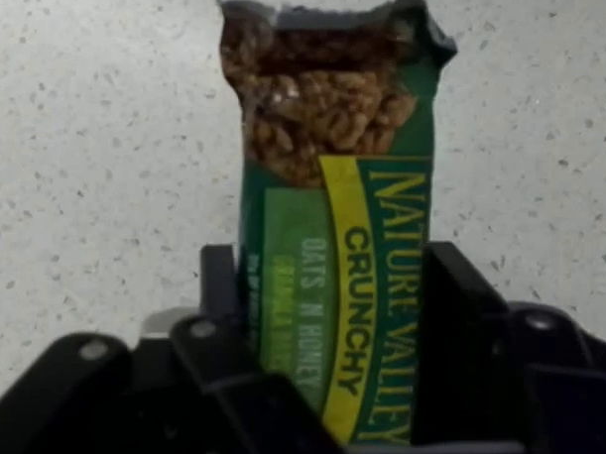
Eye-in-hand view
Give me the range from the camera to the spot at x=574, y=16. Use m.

0.266 metres

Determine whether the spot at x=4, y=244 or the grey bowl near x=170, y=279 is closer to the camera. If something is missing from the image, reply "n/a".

n/a

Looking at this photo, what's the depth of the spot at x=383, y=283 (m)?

0.153 metres

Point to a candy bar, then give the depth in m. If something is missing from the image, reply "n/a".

x=333, y=149, 0.147 metres

